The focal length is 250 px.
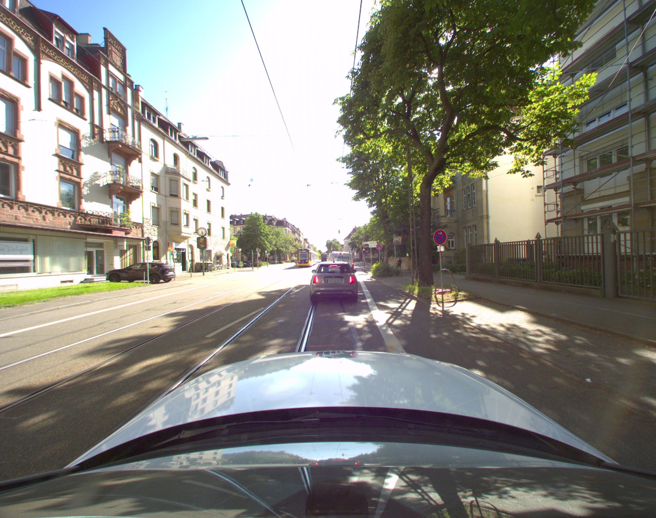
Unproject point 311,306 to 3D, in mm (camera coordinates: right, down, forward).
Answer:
(-686, 1561, 7995)

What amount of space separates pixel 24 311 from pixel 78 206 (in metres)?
12.8

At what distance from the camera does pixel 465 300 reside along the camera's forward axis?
28.2ft

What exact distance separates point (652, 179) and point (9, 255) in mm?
32069

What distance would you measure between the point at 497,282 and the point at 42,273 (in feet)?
86.1

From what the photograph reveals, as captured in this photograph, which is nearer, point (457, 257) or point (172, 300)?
point (172, 300)

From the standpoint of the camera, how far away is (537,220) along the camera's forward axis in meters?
22.4

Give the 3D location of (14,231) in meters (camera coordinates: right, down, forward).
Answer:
(-17.86, -1.45, 13.78)

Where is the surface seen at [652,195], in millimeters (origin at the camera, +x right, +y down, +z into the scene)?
(14060, -2674, 10775)

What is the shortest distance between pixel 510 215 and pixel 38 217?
35063 mm

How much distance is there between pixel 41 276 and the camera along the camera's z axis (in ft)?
49.3

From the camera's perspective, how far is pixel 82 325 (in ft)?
20.6

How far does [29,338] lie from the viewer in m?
5.37

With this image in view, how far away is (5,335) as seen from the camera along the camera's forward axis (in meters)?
5.56

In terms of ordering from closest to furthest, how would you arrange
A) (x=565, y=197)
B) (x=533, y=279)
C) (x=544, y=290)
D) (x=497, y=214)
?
(x=544, y=290)
(x=533, y=279)
(x=565, y=197)
(x=497, y=214)

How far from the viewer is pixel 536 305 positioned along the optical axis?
685 centimetres

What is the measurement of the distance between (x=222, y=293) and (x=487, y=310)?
1087 centimetres

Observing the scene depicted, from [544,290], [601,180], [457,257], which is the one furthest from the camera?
[457,257]

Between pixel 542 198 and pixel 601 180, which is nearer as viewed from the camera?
pixel 601 180

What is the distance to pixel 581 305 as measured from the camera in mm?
6519

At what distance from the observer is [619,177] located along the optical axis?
12.2 metres

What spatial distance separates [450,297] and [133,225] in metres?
26.4
